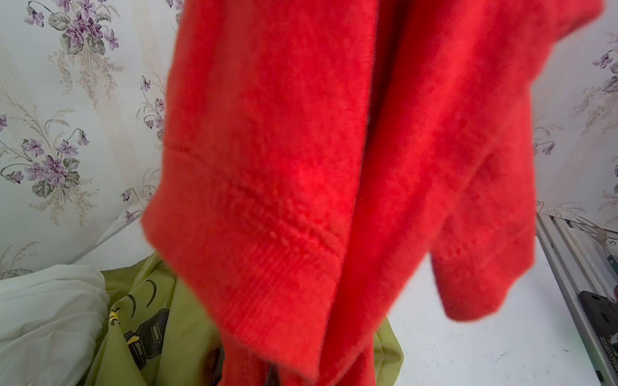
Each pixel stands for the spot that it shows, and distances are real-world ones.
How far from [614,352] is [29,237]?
80.3 cm

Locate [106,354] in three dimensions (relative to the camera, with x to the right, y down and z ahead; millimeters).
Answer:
(-172, 128, 216)

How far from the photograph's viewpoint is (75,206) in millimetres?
413

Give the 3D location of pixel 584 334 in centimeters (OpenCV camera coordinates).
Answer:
(38.4, 18.5, 38.2)

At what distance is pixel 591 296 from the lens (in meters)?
0.422

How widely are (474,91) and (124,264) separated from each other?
476mm

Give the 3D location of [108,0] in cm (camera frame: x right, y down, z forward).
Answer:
(-30.7, -27.4, 40.4)

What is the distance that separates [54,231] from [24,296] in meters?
0.217

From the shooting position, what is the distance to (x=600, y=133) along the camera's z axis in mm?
517

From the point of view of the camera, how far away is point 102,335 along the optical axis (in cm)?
25.4

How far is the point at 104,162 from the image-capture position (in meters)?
0.448

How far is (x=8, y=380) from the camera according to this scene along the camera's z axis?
17.3 cm

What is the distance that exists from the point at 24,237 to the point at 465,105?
20.90 inches

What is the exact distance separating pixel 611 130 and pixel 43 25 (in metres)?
0.918

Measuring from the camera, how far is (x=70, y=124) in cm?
39.2

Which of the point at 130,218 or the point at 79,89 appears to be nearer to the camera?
the point at 79,89

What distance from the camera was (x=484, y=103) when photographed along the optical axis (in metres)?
0.065

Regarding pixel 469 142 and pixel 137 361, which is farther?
pixel 137 361

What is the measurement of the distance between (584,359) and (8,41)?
812 millimetres

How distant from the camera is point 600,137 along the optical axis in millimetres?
518

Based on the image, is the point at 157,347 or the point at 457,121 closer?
the point at 457,121

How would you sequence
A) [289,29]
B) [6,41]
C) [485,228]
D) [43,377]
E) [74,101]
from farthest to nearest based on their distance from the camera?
[74,101] > [6,41] > [43,377] > [485,228] > [289,29]

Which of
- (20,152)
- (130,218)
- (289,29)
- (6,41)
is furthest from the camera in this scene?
(130,218)
